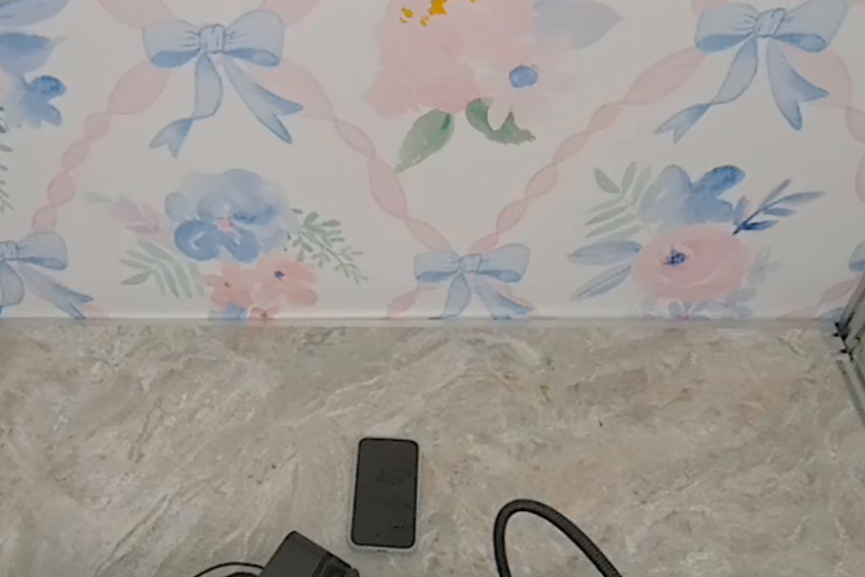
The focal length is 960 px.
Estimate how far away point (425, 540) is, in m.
1.038
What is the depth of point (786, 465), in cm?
110.1
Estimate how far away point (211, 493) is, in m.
1.075
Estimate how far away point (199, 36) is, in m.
0.975
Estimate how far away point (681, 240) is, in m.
1.180
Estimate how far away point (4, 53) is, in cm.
98.1
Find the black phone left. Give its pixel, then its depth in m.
(385, 475), 1.077 m
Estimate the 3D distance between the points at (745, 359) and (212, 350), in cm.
66.8
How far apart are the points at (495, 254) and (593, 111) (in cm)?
21.7
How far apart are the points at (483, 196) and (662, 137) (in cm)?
20.5
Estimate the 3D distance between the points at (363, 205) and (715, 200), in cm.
41.3
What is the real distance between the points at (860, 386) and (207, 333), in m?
0.833
